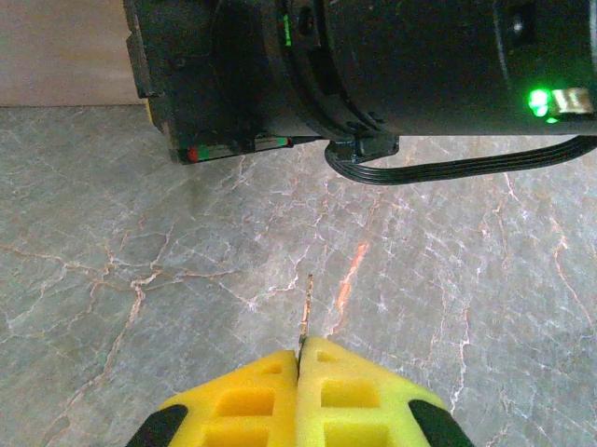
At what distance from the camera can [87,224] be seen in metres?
0.17

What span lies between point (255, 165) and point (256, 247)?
2.31 inches

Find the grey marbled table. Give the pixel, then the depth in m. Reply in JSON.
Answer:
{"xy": [113, 234], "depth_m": 0.171}

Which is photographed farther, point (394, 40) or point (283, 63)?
point (283, 63)

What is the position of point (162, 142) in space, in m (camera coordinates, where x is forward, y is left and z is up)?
(0.210, 0.075, 0.047)

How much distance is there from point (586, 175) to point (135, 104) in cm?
50.4

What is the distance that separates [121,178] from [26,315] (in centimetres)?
7.7

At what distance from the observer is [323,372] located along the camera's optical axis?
75 mm

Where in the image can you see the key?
(305, 312)

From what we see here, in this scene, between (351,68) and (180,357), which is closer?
(351,68)

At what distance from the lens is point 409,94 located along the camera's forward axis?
0.249ft

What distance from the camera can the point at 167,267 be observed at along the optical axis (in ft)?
0.57

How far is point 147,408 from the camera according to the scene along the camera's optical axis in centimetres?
14.0

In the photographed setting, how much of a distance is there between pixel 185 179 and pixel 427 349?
168 millimetres

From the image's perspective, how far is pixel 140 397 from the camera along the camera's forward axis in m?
0.14

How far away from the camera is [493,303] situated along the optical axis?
253 millimetres

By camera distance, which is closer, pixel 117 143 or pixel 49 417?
pixel 49 417

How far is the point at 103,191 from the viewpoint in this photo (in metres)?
0.18

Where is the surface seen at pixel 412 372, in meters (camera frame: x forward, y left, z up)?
(0.197, -0.064, -0.080)
